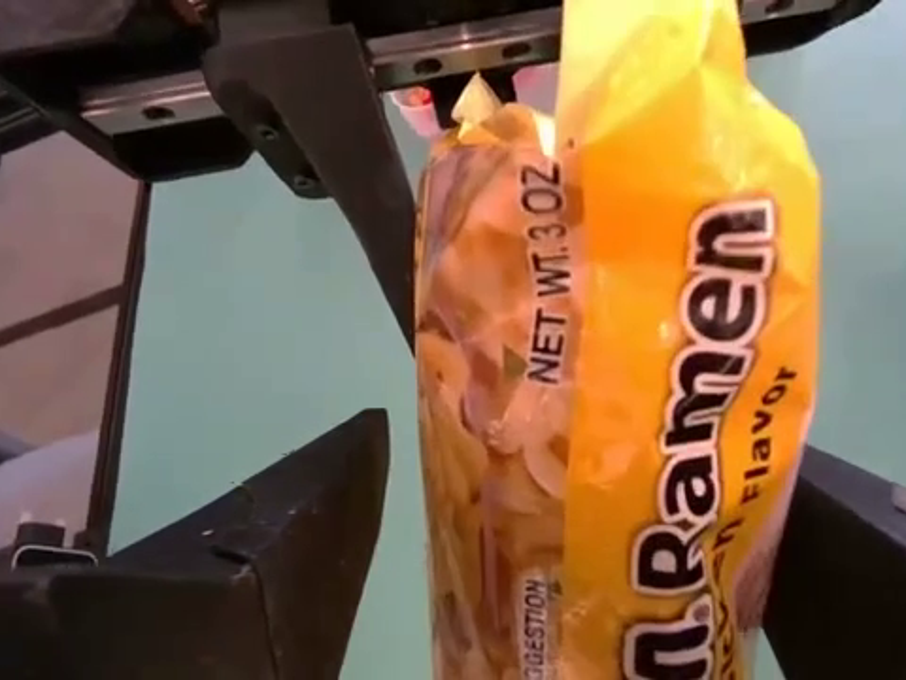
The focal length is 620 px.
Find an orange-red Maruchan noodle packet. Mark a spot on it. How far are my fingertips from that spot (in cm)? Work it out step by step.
Where the fingertips would meet: at (561, 446), depth ≈ 10.9 cm
Orange-red Maruchan noodle packet: at (621, 223), depth ≈ 6.1 cm
Forward = object depth − fingertip depth = 6.1 − 10.9 = -4.8 cm
Right of the fingertips ≈ 0.1 cm
Down from the fingertips ≈ -3.0 cm
Straight-line distance = √(forward² + right² + down²) = √((-4.8)² + 0.1² + (-3.0)²) = 5.7 cm
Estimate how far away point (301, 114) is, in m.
0.115
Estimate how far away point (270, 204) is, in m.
0.421
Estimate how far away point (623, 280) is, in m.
0.061
